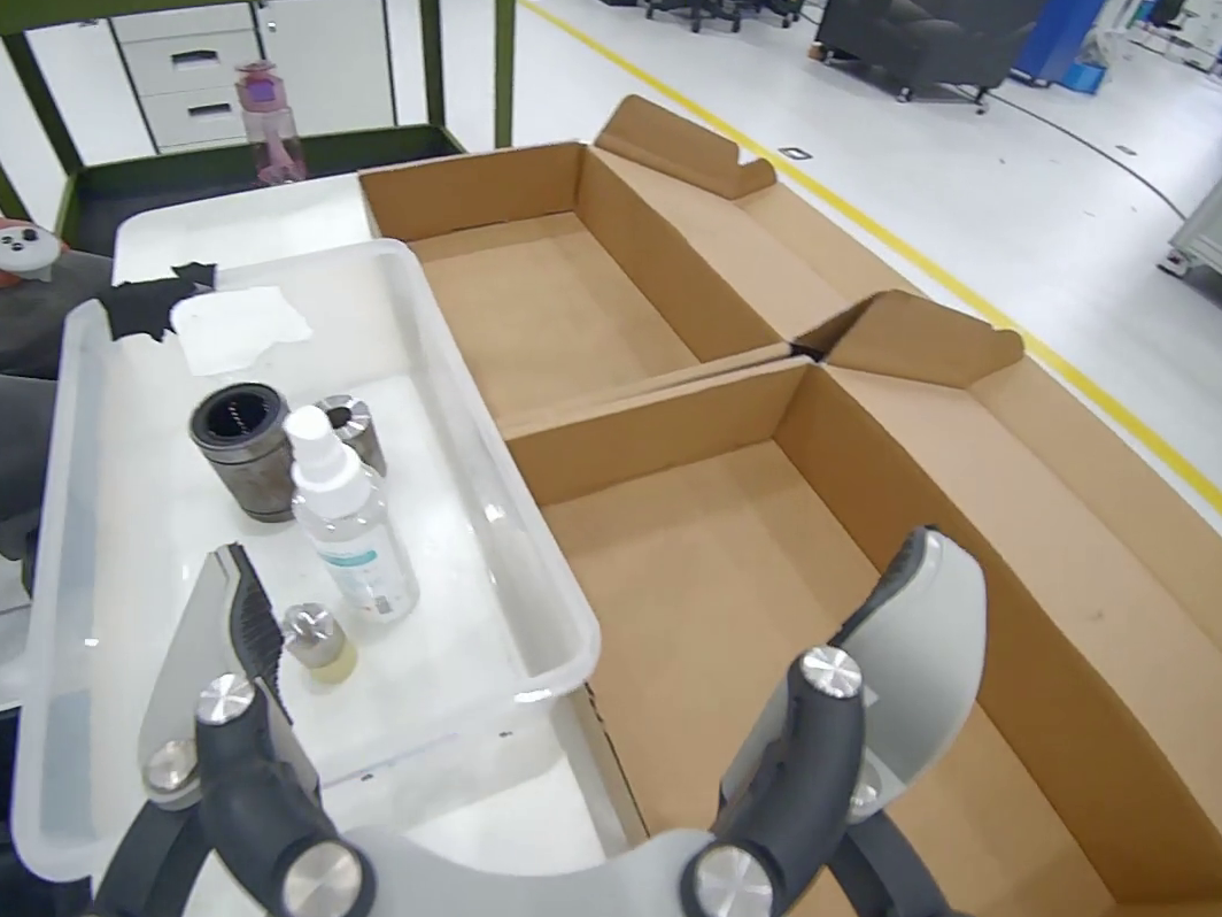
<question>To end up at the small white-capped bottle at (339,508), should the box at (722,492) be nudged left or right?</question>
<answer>Left.</answer>
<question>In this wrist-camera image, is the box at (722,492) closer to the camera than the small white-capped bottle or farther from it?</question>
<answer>Farther.</answer>
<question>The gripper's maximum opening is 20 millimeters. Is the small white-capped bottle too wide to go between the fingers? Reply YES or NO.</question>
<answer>YES.</answer>
